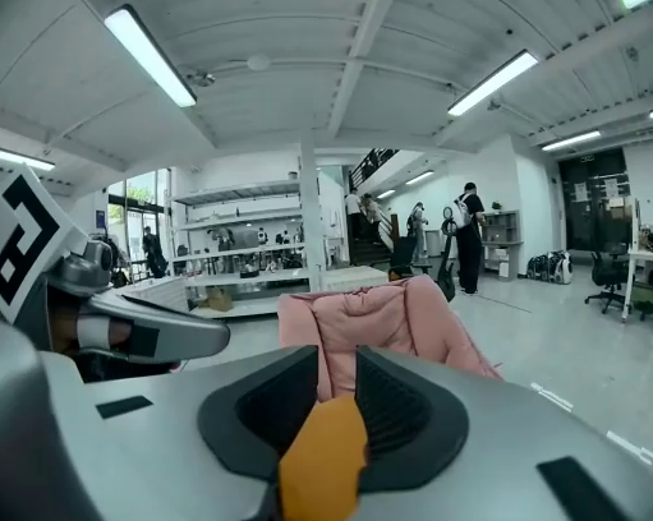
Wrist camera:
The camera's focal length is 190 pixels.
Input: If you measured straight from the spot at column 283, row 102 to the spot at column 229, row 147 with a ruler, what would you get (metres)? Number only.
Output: 1.17
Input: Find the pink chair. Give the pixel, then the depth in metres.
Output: column 373, row 313, 0.69 m
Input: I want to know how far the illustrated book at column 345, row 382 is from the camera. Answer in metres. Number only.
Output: No illustrated book in view.
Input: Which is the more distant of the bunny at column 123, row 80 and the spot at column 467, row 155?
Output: Bunny not found.
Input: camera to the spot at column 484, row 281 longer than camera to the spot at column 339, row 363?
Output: Yes.
